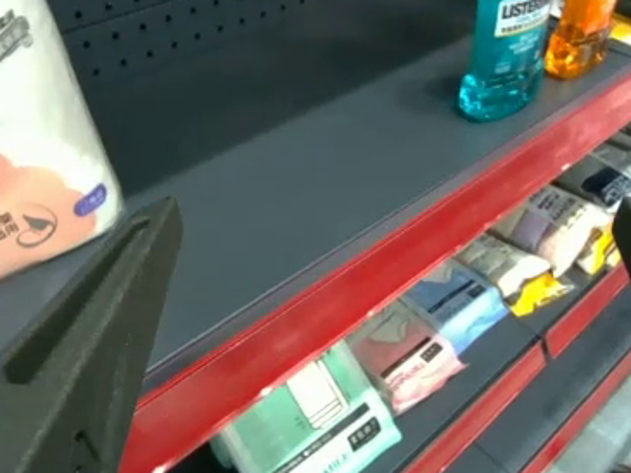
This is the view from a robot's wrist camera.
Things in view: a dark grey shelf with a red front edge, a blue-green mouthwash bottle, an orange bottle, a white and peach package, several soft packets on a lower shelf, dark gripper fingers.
Input: Can you tell how far the blue mouthwash bottle at pixel column 507, row 14 is from the camera? Tell me briefly.
Output: About 37.9 centimetres from the camera.
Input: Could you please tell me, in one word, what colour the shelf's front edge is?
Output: Red
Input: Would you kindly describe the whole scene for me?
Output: The photo looks down at store-style shelving, with a few bottles and a large package on the upper shelf. Several soft, colourful packets lie in a row on the shelf below. Part of a dark gripper is visible at the edges of the photo.
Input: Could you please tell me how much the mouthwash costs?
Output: Sorry, I can't tell its price from the photo.
